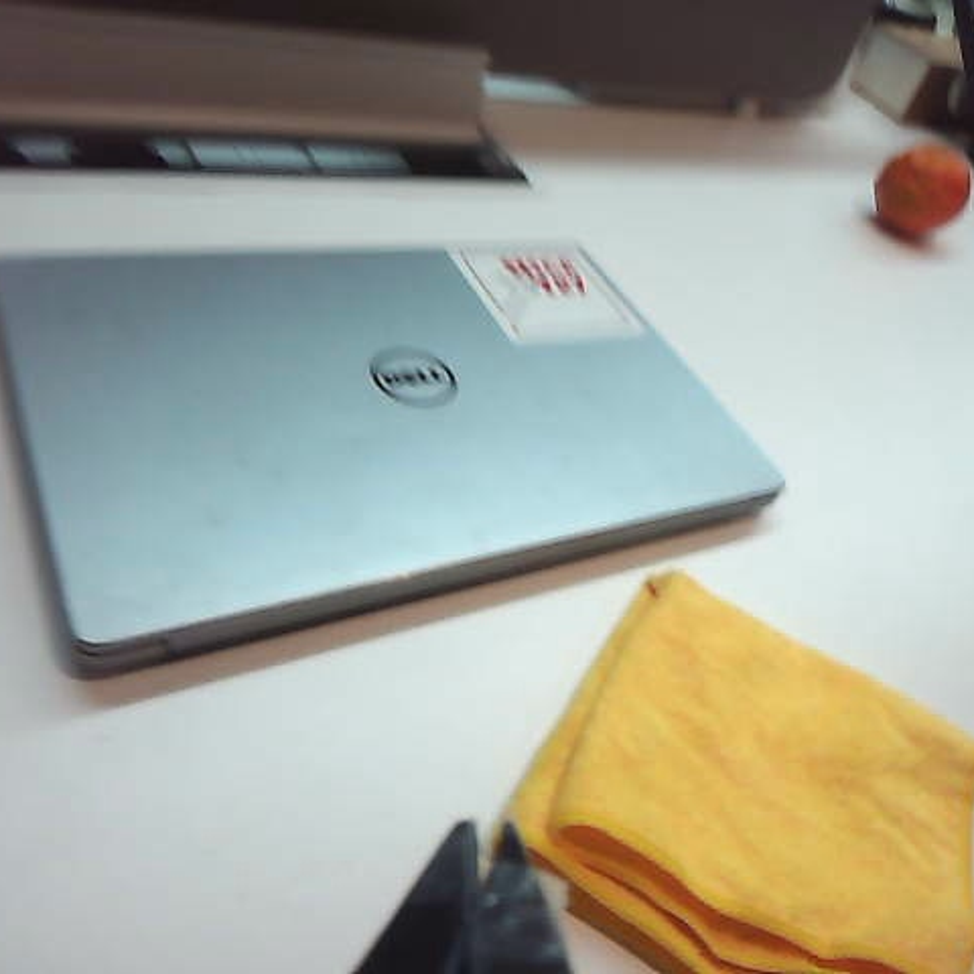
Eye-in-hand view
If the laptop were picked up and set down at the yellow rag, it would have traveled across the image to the right.
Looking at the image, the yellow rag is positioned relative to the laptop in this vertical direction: down.
